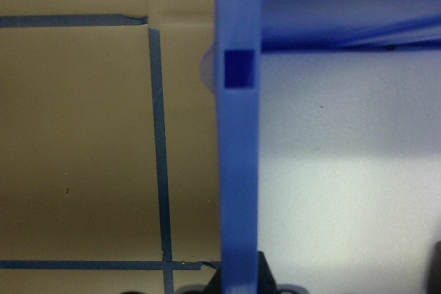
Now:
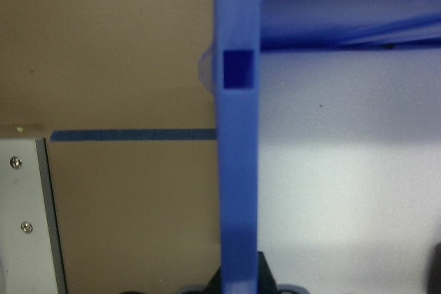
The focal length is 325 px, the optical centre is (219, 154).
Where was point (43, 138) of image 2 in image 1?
out of view
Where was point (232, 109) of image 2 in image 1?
moved
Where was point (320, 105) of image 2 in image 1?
moved
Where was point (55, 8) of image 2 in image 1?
out of view
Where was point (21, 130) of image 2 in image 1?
out of view
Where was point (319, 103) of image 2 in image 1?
moved
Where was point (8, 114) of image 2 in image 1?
out of view
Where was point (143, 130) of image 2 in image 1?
[41, 18]
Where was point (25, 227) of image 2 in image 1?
out of view
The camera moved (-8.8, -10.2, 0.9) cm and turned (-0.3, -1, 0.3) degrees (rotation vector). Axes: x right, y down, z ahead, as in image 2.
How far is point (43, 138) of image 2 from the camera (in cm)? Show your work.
Same point in image 1: out of view, so can't triangulate
Depth ≈ 28.5 cm
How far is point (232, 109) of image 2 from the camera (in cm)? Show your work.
Same point in image 1: it moved, so can't triangulate
Depth ≈ 9.4 cm
